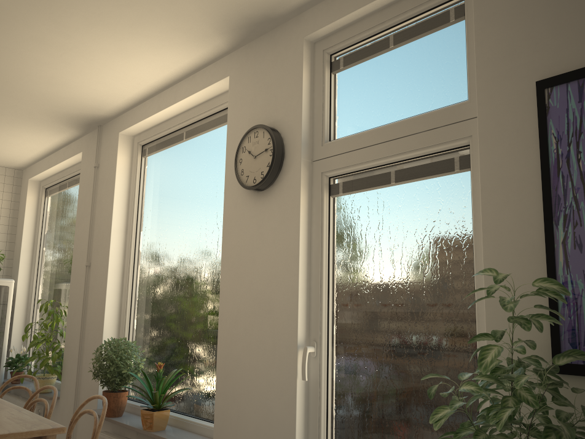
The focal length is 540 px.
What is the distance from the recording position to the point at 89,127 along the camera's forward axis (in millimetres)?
4893

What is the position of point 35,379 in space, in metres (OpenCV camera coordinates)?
(-1.75, 1.09, 3.68)

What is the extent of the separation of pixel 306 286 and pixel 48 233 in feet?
14.0

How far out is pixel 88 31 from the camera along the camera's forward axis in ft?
10.5

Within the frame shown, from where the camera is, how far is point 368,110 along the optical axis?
2.69m

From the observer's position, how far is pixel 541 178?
1.90 m

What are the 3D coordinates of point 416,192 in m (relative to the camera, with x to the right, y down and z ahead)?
(0.55, -0.12, 2.41)

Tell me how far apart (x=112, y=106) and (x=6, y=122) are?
3.81 ft

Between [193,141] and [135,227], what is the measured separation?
3.21 feet

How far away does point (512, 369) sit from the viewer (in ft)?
5.33

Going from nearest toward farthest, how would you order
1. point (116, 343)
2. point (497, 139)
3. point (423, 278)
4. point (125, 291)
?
point (497, 139) → point (423, 278) → point (116, 343) → point (125, 291)

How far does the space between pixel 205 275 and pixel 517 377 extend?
251cm

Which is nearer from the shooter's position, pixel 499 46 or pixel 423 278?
pixel 499 46

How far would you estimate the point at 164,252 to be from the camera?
4.07 metres

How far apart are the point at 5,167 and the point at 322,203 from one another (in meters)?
4.99

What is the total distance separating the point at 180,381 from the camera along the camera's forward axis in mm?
3517

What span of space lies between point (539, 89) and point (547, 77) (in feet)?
0.18

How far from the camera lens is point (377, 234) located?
2.54 meters

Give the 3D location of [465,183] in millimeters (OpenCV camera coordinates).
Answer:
(708, -147, 2240)

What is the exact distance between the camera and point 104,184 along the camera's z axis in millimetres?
4638

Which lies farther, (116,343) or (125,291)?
(125,291)

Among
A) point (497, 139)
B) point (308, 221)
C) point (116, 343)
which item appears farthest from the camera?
point (116, 343)

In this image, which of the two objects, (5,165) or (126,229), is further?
(5,165)
